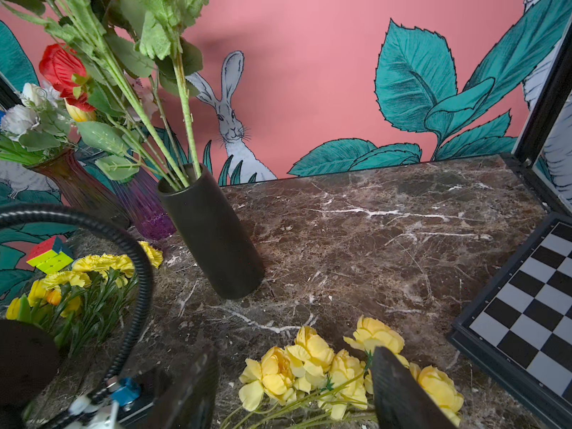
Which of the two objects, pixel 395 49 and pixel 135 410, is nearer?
pixel 135 410

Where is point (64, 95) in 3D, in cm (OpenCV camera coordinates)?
(-29.5, -14.7, 33.3)

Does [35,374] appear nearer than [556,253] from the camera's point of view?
Yes

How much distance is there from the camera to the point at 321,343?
0.28 metres

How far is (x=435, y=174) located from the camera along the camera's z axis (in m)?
0.52

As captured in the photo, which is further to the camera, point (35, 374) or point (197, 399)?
point (35, 374)

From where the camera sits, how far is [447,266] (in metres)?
0.37

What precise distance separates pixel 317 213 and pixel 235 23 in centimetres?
39.1

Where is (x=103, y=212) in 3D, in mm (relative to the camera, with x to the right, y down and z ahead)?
(-454, -5, 610)

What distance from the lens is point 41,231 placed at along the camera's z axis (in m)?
0.68

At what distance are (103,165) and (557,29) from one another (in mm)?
744

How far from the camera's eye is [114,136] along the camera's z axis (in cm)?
31.5

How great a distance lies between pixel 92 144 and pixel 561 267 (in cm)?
61.6

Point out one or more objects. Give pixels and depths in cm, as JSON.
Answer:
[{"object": "black vase", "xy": [213, 237], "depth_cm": 33.5}, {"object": "yellow heads", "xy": [309, 356], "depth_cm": 28.1}]

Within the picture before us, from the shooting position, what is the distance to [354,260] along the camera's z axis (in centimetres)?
42.1

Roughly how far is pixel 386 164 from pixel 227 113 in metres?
0.42

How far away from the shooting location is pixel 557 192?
471 millimetres

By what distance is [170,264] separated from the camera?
0.52 meters
